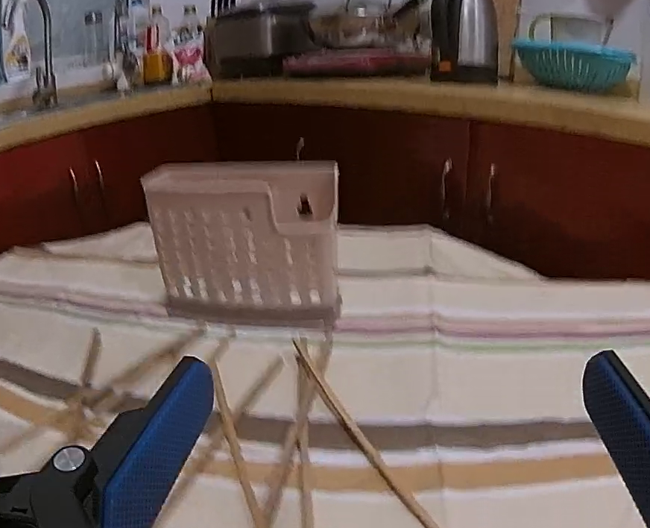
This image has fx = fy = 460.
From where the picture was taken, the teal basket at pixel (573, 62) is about 0.783 m away.
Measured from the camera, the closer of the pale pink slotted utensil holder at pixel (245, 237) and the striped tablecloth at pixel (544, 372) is the striped tablecloth.
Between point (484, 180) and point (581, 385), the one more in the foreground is point (581, 385).
